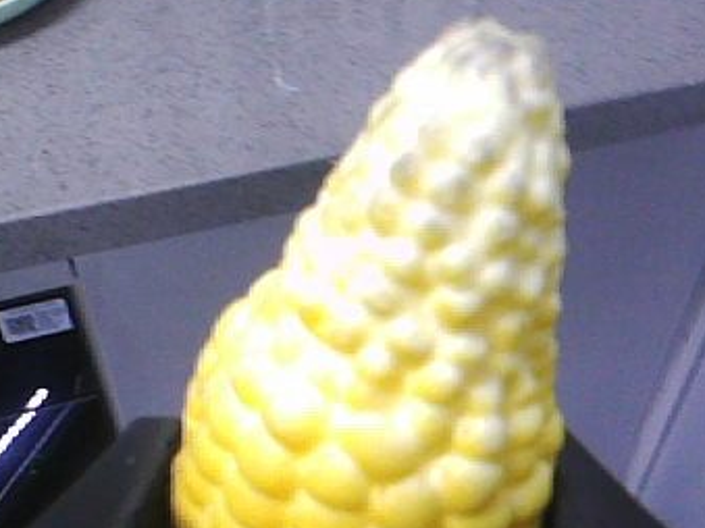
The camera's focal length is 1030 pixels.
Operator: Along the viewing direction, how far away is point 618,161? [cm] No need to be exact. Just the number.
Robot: 67
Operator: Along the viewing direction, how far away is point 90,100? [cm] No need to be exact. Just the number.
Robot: 59
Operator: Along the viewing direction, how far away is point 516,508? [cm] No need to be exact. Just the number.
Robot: 10
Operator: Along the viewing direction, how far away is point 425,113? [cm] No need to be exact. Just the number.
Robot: 9
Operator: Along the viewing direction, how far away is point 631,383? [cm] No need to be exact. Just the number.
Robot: 94
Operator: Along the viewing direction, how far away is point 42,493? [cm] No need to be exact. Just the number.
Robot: 77
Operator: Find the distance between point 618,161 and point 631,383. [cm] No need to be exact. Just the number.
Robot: 33
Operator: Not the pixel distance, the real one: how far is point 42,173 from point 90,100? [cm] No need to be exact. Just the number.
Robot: 6
